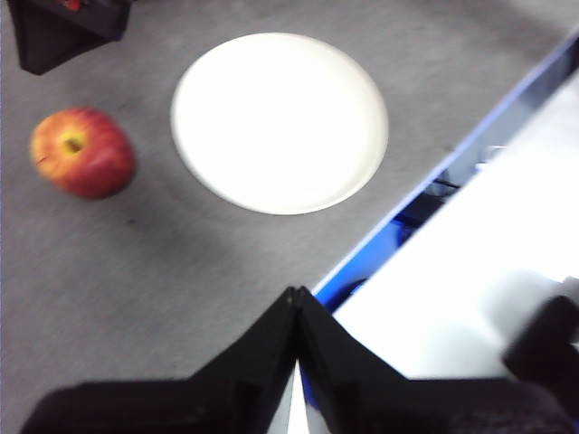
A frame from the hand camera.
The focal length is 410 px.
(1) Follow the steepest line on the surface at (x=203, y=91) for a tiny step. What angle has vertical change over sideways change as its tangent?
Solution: 21 deg
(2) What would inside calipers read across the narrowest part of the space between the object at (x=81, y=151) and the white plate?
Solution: 3.7 cm
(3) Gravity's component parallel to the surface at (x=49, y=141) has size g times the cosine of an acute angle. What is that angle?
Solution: 81 deg
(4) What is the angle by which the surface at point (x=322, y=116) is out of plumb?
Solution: 88 deg
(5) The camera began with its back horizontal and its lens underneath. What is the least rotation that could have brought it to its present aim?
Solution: 21 deg
